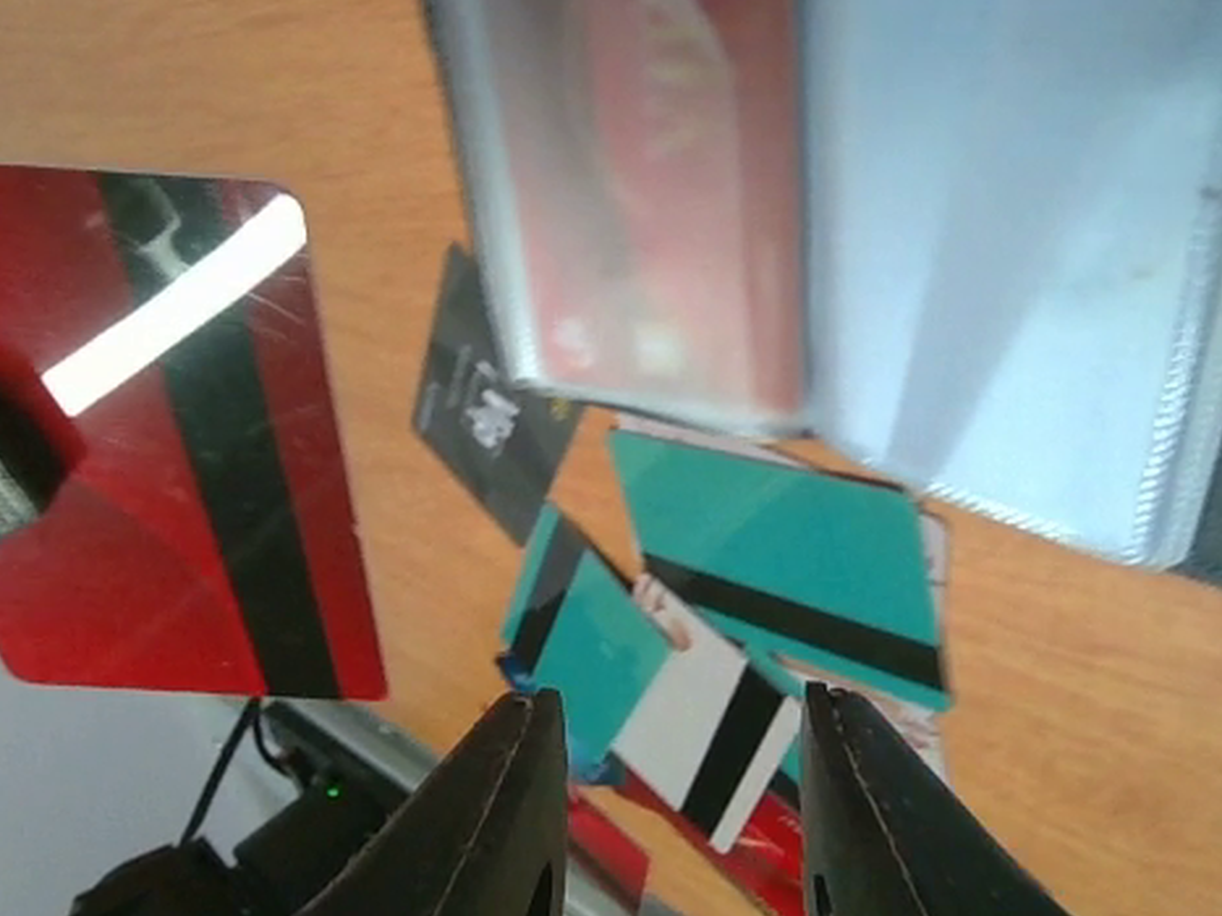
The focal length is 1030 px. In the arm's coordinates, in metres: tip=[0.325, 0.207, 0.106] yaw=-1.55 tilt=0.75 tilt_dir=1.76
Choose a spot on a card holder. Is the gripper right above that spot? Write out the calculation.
Card holder: at (1202, 472)
Going straight down, the gripper lands at: (1070, 391)
Error right in the image ≈ 0.019 m
Error up in the image ≈ -0.006 m
Image right, in the arm's axes = (cos(yaw), sin(yaw)) = (cos(-1.55), sin(-1.55)) = (0.021, -1.000)
Image up, in the arm's axes = (-sin(yaw), cos(yaw)) = (1.000, 0.021)
Move = error right × image right + error up × image up = 0.019 × (0.021, -1.000) + (-0.006) × (1.000, 0.021) = (-0.006, -0.019) m
New position = tip + move = (0.325, 0.207) + (-0.006, -0.019) = (0.319, 0.188) m
Length of the move = √((-0.006)² + (-0.019)²) = 0.01992 m
Lined up (within 0.02 m)? 0.01992 < 0.02, so yes
